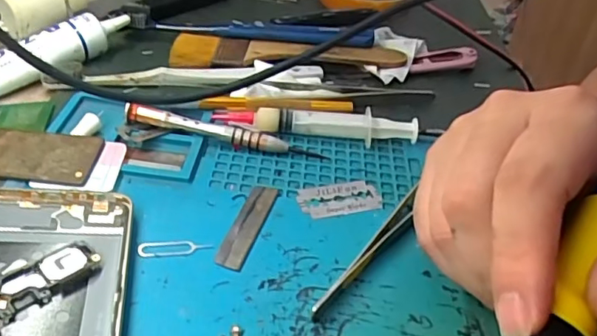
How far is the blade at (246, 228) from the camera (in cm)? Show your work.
Edges: (266, 186), (225, 268)
True span ≈ 4.3 cm
Span in the image = √((266 - 225)² + (268 - 186)²) = 92 px
Focal length ≈ 550 px
Distance = focal length · true span / span in the image = 550 · 4.3 / 92 = 25.7 cm
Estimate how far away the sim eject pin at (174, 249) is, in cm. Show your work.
Edges: (137, 250), (212, 247)
True span ≈ 3.4 cm
Span in the image = √((212 - 137)² + (250 - 247)²) = 75 px
Distance = focal length · true span / span in the image = 550 · 3.4 / 75 = 24.9 cm
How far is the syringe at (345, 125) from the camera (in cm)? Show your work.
Edges: (253, 126), (419, 128)
True span ≈ 9.5 cm
Span in the image = √((419 - 253)² + (128 - 126)²) = 166 px
Distance = focal length · true span / span in the image = 550 · 9.5 / 166 = 31.5 cm
